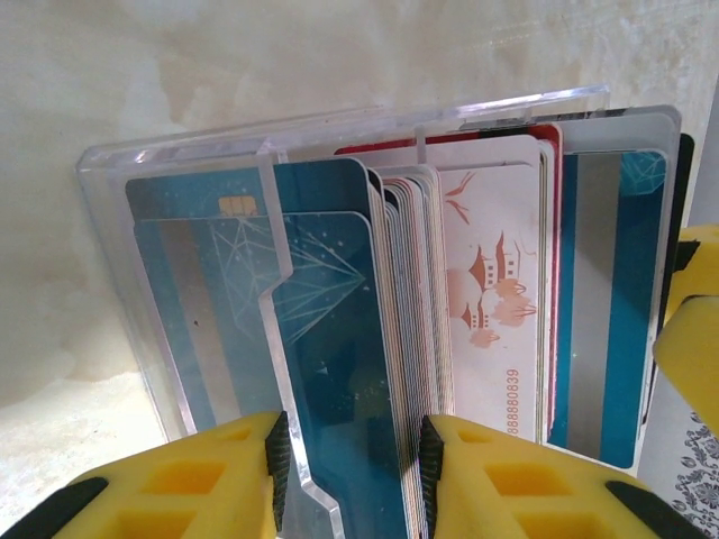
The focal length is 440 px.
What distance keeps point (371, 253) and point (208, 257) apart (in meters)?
0.035

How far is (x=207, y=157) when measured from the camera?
80 mm

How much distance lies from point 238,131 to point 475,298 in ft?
0.242

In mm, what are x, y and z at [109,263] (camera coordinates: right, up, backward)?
(-55, 2, -100)

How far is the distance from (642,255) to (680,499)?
62.1 centimetres

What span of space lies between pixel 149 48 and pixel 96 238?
44mm

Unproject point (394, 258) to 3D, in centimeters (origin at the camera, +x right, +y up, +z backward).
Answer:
(0.7, 0.3, -7.7)

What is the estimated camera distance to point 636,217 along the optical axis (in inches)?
4.21

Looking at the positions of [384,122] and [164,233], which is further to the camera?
[384,122]

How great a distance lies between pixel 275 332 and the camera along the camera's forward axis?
8.7 cm

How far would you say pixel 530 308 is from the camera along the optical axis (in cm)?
10.3

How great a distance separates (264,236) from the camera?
79 millimetres

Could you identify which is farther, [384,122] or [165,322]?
[384,122]

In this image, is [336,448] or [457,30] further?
[457,30]

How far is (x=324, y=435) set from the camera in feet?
0.301

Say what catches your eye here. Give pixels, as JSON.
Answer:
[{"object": "clear case", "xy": [112, 203]}]

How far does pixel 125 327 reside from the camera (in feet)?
0.344

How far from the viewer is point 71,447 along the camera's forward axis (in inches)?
3.98
